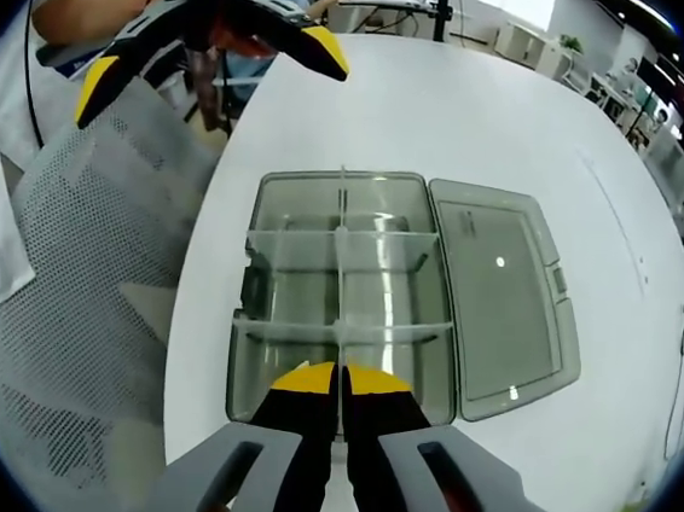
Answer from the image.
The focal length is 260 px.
Quick one: depth of the spot at column 440, row 167, in cm? -> 23.7
Is the spot at column 384, row 365 nearer to the point the photo was taken from than the spot at column 284, row 272? (yes/no) -> yes
What distance separates the spot at column 169, row 362 from the camera, in cm? -> 15.2
How far are the spot at column 384, row 365 and the spot at column 284, row 272 from each other, in cm? -> 9.7
dist the spot at column 413, row 137 to the spot at column 213, row 385, in cm? -> 30.5
Does the spot at column 213, row 385 lie beyond 20 cm of the camera? (yes/no) -> no
which is nearer, the spot at column 155, row 162 or the spot at column 413, row 137 -> spot at column 155, row 162
